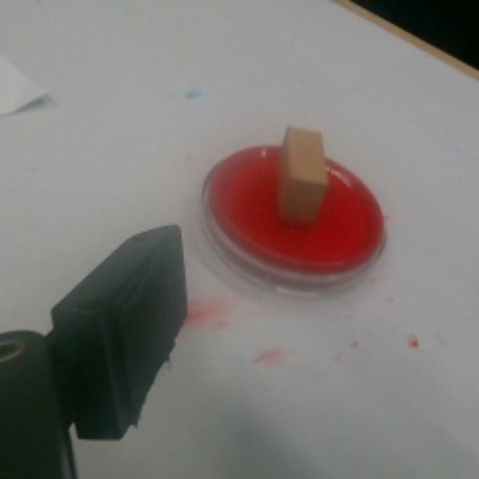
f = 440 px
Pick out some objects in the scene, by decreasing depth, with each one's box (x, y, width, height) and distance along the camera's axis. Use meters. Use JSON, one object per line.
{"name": "red petri dish", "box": [204, 146, 181, 139], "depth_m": 0.176}
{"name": "wooden block", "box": [277, 126, 50, 100], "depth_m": 0.160}

